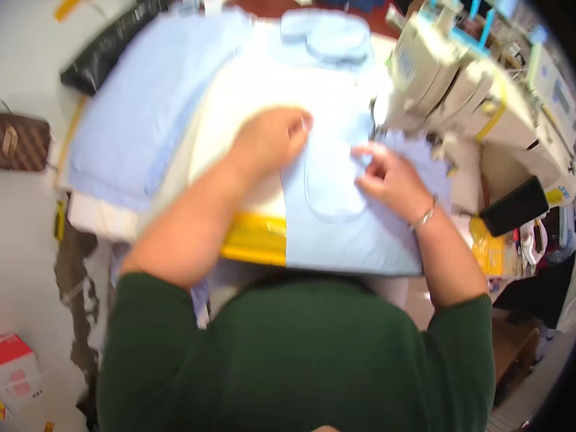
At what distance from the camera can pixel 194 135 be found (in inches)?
12.70

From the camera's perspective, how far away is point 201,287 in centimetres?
55.4

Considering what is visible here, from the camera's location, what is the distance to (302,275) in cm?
40.3

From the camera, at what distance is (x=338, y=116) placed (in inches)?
13.39

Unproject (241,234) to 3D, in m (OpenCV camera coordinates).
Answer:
(-0.067, 0.027, 0.314)

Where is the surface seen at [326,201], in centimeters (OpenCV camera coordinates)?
(5.6, -2.1, 31.4)

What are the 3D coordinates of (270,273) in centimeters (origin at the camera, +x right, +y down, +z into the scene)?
(-3.1, 10.9, 40.8)

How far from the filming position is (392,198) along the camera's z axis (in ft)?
0.845

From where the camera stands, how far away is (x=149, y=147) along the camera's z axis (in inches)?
11.34

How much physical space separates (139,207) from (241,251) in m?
0.180

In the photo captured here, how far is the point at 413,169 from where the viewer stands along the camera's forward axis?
9.92 inches

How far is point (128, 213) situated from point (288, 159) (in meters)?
0.270

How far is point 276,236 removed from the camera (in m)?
0.306

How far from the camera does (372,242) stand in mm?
309
